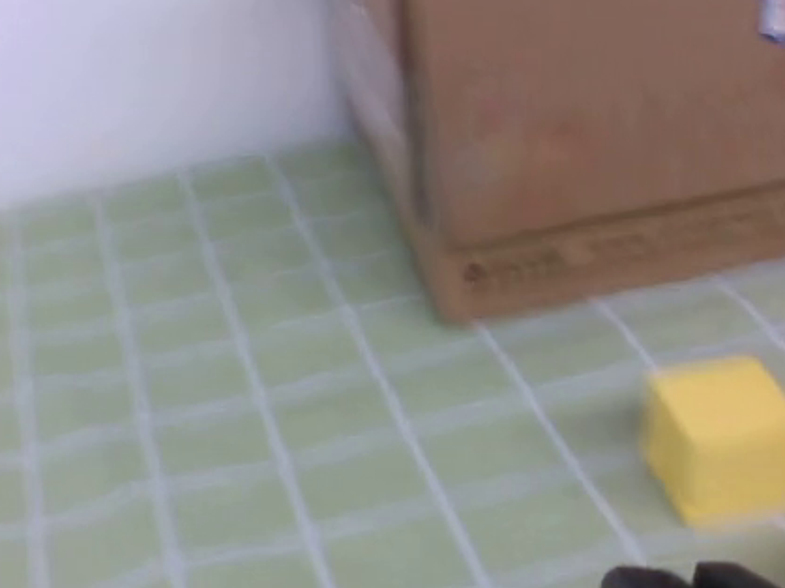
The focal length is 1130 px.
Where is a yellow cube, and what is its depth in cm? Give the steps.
Pixel: (727, 439)
Endpoints: (713, 359), (738, 524)
Span in pixels = √((738 - 713)² + (524 - 359)²) = 167 px
Physical span ≈ 5.3 cm
Depth = focal length × physical span / span in pixels = 1130 × 5.3 / 167 = 35.9 cm
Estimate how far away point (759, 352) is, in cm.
42.1
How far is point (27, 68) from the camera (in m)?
0.583
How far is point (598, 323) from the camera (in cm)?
45.0
